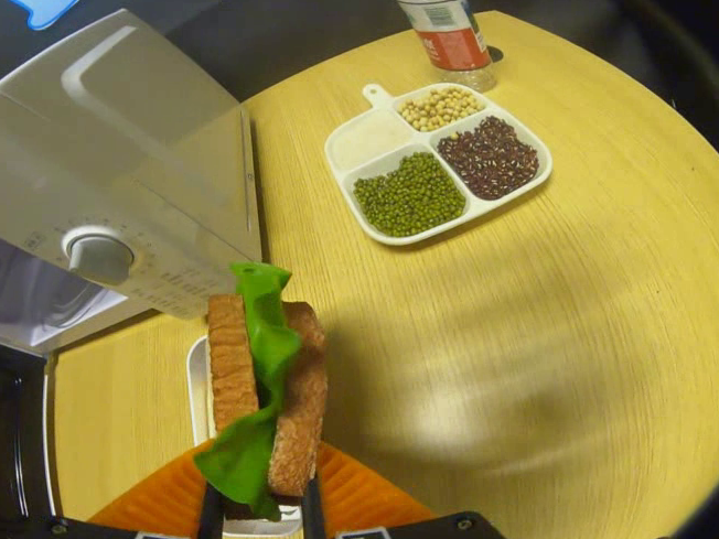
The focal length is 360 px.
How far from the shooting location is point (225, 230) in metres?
0.225

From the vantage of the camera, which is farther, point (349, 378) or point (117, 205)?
point (349, 378)

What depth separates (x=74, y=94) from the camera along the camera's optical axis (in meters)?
0.125

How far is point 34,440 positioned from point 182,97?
50.8 centimetres

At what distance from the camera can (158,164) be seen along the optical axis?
180 millimetres

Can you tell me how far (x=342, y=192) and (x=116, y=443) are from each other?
0.354m

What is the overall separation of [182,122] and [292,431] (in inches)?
10.07

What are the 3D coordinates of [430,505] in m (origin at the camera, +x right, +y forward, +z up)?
(0.054, 0.159, -0.149)

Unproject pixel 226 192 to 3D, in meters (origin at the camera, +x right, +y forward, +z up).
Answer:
(-0.098, 0.249, 0.068)

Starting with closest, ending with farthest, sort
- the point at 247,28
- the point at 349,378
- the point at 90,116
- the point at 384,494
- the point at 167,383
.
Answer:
the point at 384,494, the point at 90,116, the point at 349,378, the point at 167,383, the point at 247,28

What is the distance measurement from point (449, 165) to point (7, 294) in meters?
0.577

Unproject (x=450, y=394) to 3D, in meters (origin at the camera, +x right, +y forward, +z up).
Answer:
(0.057, 0.191, -0.079)

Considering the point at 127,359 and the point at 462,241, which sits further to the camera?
the point at 127,359

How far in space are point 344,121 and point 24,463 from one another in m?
0.632

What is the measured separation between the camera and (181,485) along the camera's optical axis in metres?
0.080

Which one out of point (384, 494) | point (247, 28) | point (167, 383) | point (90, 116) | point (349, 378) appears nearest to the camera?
point (384, 494)

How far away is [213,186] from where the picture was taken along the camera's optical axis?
9.21 inches

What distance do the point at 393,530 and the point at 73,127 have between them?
0.227m

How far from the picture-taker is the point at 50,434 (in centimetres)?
27.9

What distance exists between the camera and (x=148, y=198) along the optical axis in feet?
0.540

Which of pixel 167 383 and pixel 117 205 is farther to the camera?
pixel 167 383

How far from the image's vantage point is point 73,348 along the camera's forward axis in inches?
13.79

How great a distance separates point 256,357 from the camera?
0.110 meters
